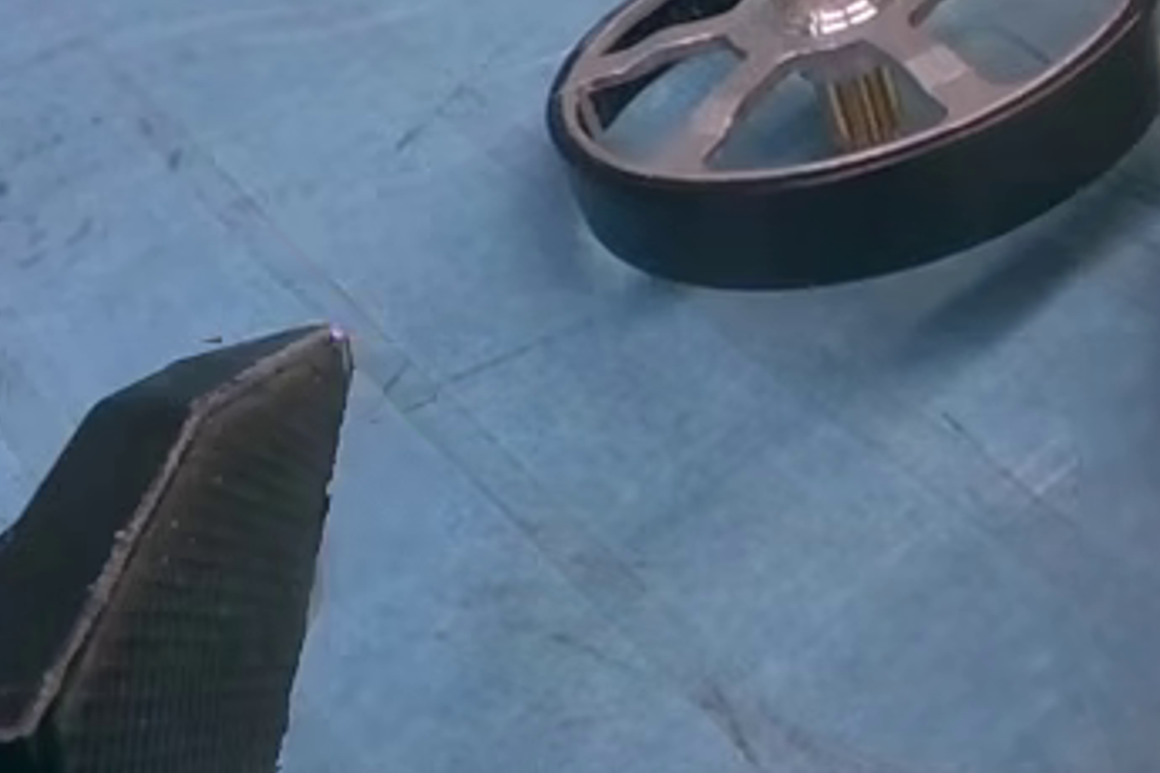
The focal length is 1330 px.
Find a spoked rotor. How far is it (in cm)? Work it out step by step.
Location: (939, 152)
Endpoints: (572, 171), (1157, 3)
Span in pixels = √((1157 - 572)² + (171 - 3)²) = 609 px
Physical span ≈ 7.5 cm
Distance from the camera = focal length · physical span / span in pixels = 1330 · 7.5 / 609 = 16.4 cm
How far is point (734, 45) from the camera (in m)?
0.18
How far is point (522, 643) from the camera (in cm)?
14.4
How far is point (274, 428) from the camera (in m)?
0.09
